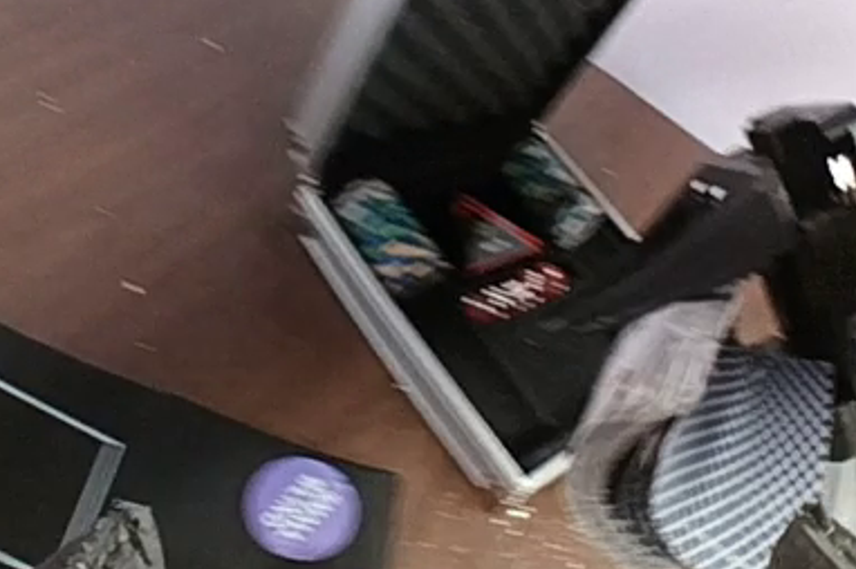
The held card pack at pixel [733, 444] never gets reached by a sideways scan starting at the image centre if the scan goes which way, left or right? Left.
Imagine looking back at the camera from the far side of the scene. Would the purple disc at pixel [303, 507] be on your right or left compared to the held card pack at pixel [733, 444]? Right.
Would it be accurate to say the held card pack at pixel [733, 444] is farther from the camera than the purple disc at pixel [303, 507]? No.
